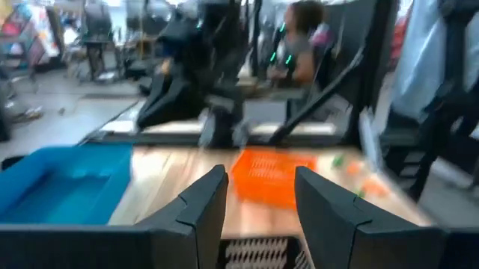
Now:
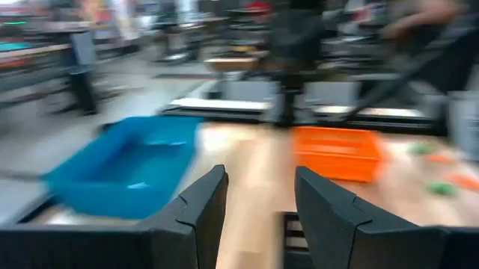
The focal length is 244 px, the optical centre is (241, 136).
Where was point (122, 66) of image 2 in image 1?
[40, 86]
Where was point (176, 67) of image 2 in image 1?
[107, 87]
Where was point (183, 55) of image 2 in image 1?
[115, 74]
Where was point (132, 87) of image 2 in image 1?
[54, 108]
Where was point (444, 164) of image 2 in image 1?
[359, 174]
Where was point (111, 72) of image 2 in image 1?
[27, 92]
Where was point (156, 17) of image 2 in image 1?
[82, 33]
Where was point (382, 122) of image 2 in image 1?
[307, 138]
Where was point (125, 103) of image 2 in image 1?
[45, 128]
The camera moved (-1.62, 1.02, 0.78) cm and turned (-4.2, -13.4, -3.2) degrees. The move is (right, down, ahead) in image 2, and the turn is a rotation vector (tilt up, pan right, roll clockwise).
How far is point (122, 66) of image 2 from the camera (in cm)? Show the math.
Match in image 1: (40, 86)
Lens distortion: small
With the camera's turn undone = (40, 86) rotated by (4.2, 13.4, 3.2) degrees = (122, 67)
Disparity in y = 67 - 66 = 1 px, too small to triangulate
Depth ~ 526.0 cm
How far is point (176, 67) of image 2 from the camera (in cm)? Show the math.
Match in image 1: (107, 87)
Lens distortion: small
With the camera's turn undone = (107, 87) rotated by (4.2, 13.4, 3.2) degrees = (175, 68)
Disparity in x = 175 - 176 = -1 px, too small to triangulate
Depth ~ 536.1 cm
